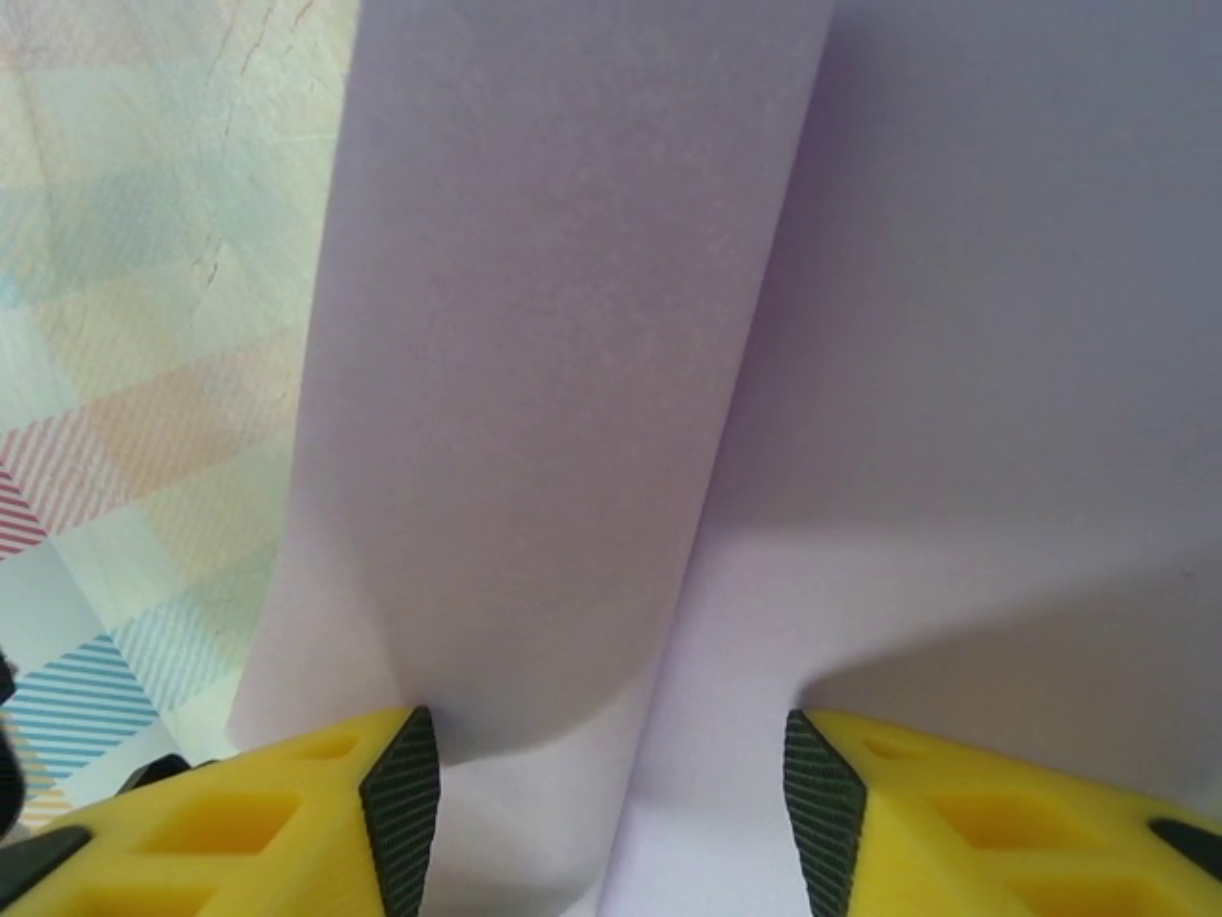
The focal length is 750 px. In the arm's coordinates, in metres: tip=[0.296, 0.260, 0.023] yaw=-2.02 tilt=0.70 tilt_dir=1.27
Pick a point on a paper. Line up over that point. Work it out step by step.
Paper: pixel (562, 172)
Going straight down, the gripper lands at: (641, 716)
Gap right in the image ≈ -0.010 m
Gap up in the image ≈ 0.065 m
Image right, in the arm's axes = (cos(yaw), sin(yaw)) = (cos(-2.02), sin(-2.02)) = (-0.434, -0.901)
Image up, in the arm's axes = (-sin(yaw), cos(yaw)) = (0.901, -0.434)
Move = gap right × image right + gap up × image up = -0.010 × (-0.434, -0.901) + 0.065 × (0.901, -0.434) = (0.063, -0.019) m
Goal = tip + move = (0.296, 0.260) + (0.063, -0.019) = (0.359, 0.241) m
Length of the move = √(0.063² + (-0.019)²) = 0.066 m
Lined up before moving (within 0.02 m)? 0.066 ≥ 0.02, so no
